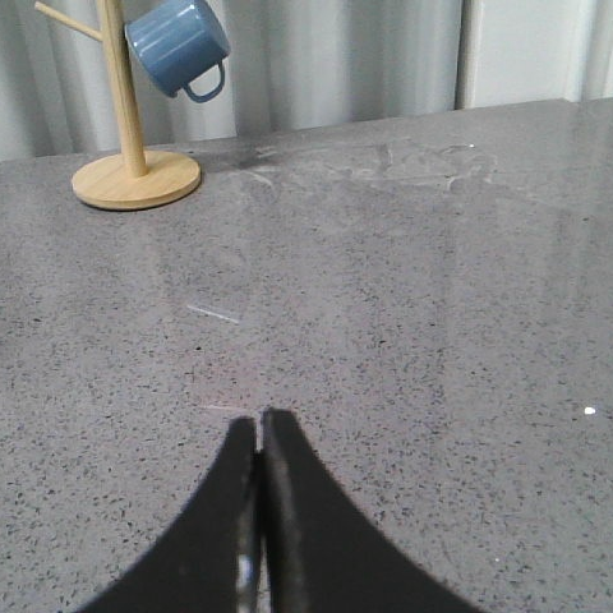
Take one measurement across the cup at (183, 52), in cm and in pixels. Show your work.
True size ≈ 7.9 cm
Opposite edges: (147, 73), (223, 30)
Size in the image = √((223 − 147)² + (73 − 30)²) = 87 px
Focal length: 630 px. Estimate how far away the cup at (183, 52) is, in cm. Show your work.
Depth = focal length × true size / size in the image = 630 × 7.9 / 87 = 57.2 cm
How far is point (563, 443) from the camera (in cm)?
30.7
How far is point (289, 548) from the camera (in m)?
0.074
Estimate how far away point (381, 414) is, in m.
0.333
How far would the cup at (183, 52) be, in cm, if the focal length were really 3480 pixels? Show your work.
Depth = focal length × true size / size in the image = 3480 × 7.9 / 87 = 316.0 cm
